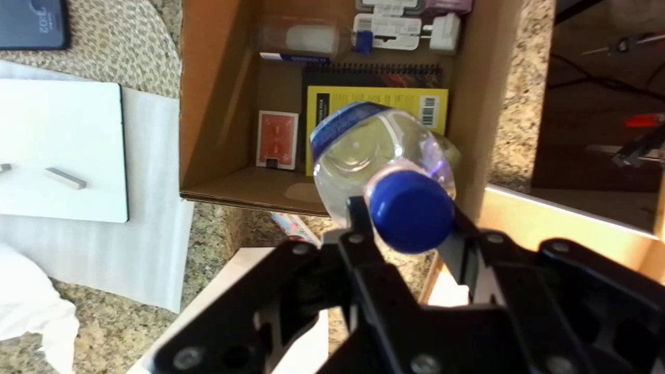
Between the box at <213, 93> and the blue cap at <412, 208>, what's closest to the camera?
the blue cap
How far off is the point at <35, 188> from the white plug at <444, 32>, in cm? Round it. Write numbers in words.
sixty-four centimetres
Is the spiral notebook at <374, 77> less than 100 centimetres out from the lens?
yes
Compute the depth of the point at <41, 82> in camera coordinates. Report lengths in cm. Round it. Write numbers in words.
fifty-four centimetres
